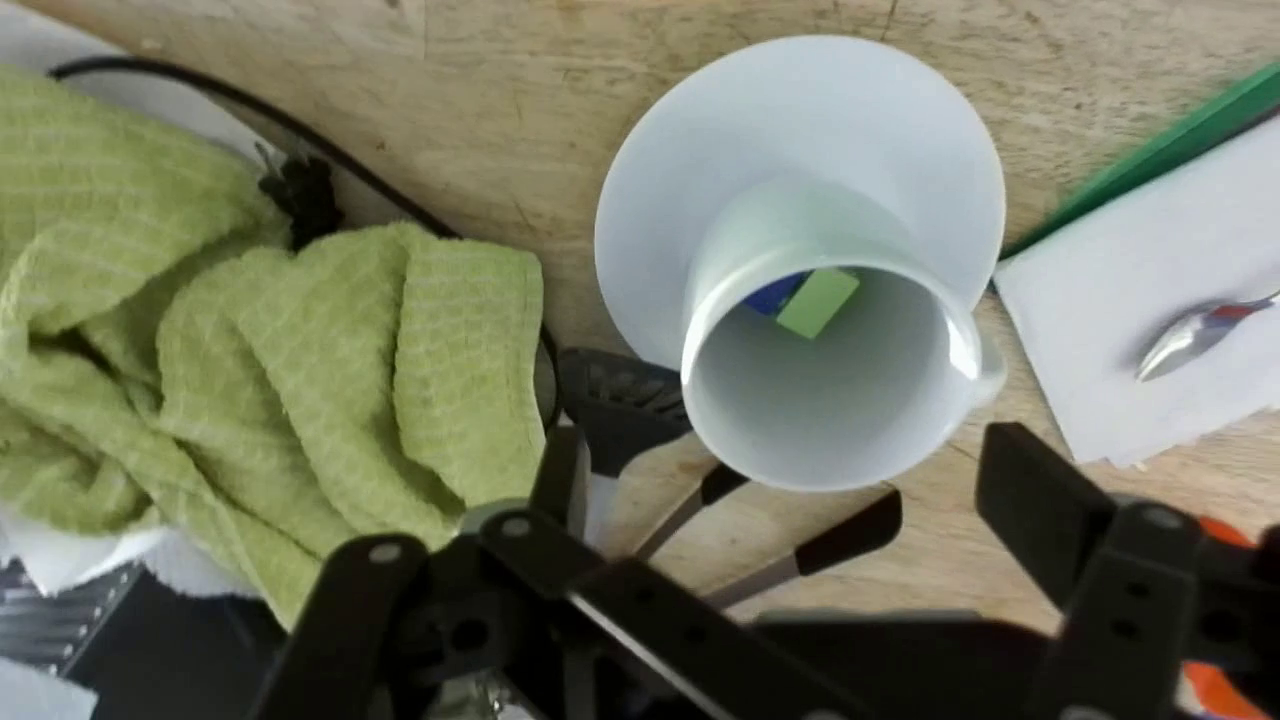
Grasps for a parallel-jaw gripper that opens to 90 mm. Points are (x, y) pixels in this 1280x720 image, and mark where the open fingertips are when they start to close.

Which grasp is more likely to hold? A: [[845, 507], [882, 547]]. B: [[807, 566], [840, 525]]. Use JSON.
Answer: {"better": "A", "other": "slips"}

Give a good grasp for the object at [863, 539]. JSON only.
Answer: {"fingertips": [[844, 501], [893, 546]]}

